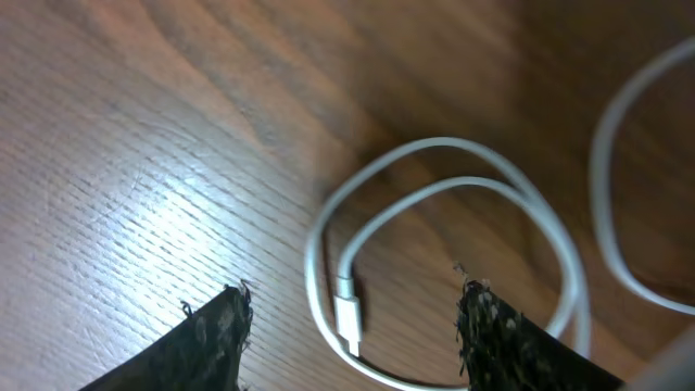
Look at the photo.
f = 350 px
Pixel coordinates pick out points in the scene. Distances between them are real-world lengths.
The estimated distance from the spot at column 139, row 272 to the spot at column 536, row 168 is 165 millimeters.
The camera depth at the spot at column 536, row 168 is 137 millimeters.
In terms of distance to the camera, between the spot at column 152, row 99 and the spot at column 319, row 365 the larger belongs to the spot at column 319, row 365.
